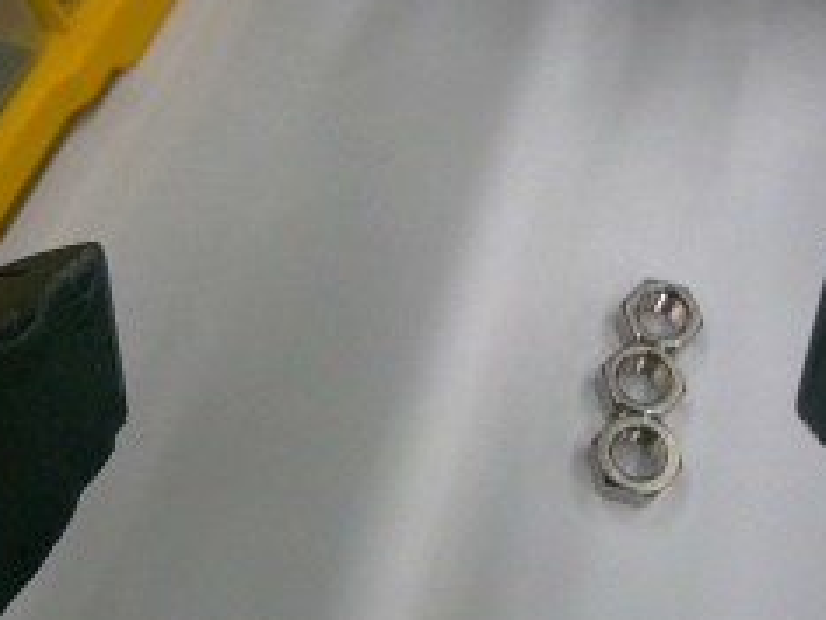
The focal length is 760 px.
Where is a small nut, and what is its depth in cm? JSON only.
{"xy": [659, 310], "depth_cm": 22.7}
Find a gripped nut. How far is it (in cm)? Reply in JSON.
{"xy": [642, 387], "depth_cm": 21.8}
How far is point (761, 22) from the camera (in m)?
0.276
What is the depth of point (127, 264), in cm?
24.7
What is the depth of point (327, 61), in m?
0.282
